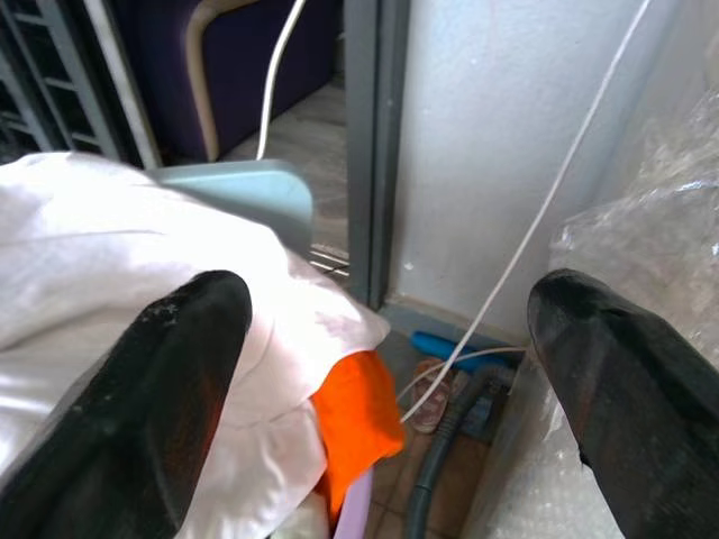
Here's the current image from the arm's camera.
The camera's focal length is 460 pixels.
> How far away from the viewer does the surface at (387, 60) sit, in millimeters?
About 684 mm.
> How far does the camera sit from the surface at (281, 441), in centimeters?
About 26.8 cm.
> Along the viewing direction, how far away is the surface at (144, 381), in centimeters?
About 6.1 cm.
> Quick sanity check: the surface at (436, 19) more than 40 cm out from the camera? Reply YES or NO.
YES.
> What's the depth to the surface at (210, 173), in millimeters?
About 394 mm.
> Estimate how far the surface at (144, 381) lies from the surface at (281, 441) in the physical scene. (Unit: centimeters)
About 22.5 cm.
